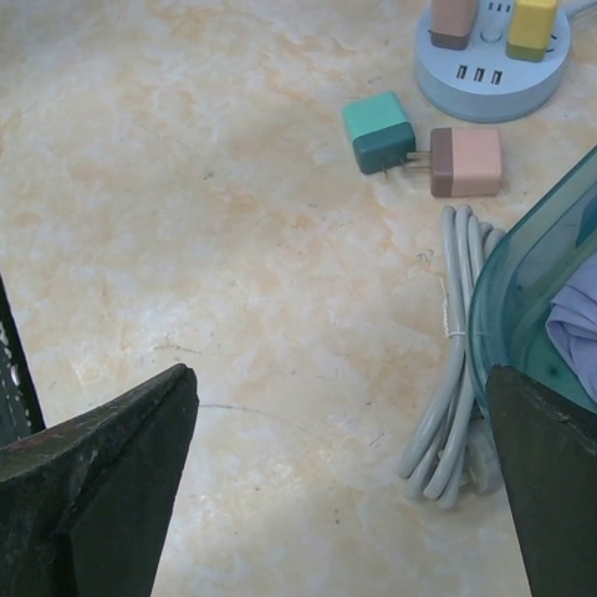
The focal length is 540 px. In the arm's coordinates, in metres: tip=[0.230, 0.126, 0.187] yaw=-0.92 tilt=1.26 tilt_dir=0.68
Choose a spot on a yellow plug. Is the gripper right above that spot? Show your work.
Yellow plug: at (529, 44)
Where the gripper would land: (376, 454)
Offset right in the image ≈ 0.105 m
Offset up in the image ≈ 0.253 m
Image right, in the arm's axes = (cos(yaw), sin(yaw)) = (cos(-0.92), sin(-0.92)) = (0.606, -0.796)
Image up, in the arm's axes = (-sin(yaw), cos(yaw)) = (0.796, 0.606)
Move = offset right × image right + offset up × image up = 0.105 × (0.606, -0.796) + 0.253 × (0.796, 0.606) = (0.265, 0.070) m
Target = tip + move = (0.230, 0.126) + (0.265, 0.070) = (0.495, 0.196) m
Distance to move = √(0.265² + 0.070²) = 0.274 m
Lined up (within 0.02 m)? 0.274 ≥ 0.02, so no
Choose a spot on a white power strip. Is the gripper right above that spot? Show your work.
White power strip: at (489, 87)
Where the gripper would land: (376, 454)
Offset right in the image ≈ 0.080 m
Offset up in the image ≈ 0.233 m
Image right, in the arm's axes = (cos(yaw), sin(yaw)) = (cos(-0.92), sin(-0.92)) = (0.606, -0.796)
Image up, in the arm's axes = (-sin(yaw), cos(yaw)) = (0.796, 0.606)
Move = offset right × image right + offset up × image up = 0.080 × (0.606, -0.796) + 0.233 × (0.796, 0.606) = (0.234, 0.078) m
Target = tip + move = (0.230, 0.126) + (0.234, 0.078) = (0.464, 0.204) m
Distance to move = √(0.234² + 0.078²) = 0.247 m
Lined up (within 0.02 m)? 0.247 ≥ 0.02, so no
